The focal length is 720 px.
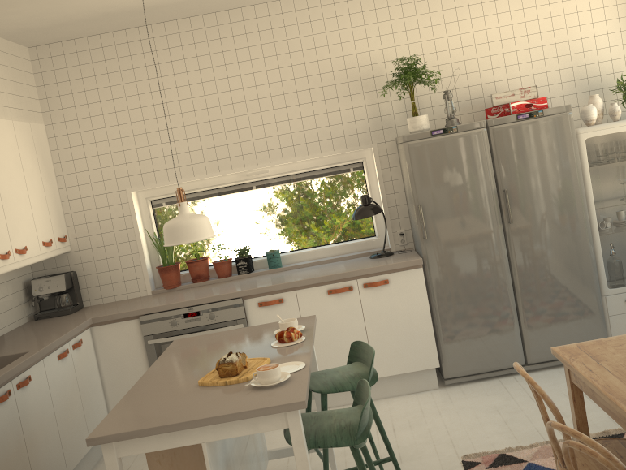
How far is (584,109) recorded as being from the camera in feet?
15.8

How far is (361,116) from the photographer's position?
529cm

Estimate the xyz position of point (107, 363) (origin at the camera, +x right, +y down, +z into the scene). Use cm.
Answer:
(-140, 87, 496)

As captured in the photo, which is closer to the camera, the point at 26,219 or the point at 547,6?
the point at 26,219

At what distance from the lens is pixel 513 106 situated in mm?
4799

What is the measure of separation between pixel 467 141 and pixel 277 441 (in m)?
2.31

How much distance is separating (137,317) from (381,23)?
271 cm

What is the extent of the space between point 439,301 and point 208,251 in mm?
1850

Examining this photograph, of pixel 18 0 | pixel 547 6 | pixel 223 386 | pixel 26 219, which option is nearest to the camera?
pixel 223 386

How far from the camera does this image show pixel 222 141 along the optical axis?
534 cm

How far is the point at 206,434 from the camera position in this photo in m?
2.62

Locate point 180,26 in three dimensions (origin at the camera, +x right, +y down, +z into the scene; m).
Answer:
(-0.97, -1.53, 5.26)

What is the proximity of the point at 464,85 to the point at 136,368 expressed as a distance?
3.08 m

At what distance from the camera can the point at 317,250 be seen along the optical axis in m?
5.55

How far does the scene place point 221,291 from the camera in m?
5.01

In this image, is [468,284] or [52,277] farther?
[52,277]

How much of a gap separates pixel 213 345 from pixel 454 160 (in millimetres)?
2110

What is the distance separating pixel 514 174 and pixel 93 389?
314 centimetres

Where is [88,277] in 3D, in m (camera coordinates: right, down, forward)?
(-1.70, 0.32, 5.47)

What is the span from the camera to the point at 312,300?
16.0 ft

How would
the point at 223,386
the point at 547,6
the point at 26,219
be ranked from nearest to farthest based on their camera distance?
1. the point at 223,386
2. the point at 26,219
3. the point at 547,6

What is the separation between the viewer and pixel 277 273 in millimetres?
5377

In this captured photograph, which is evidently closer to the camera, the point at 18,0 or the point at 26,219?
the point at 18,0
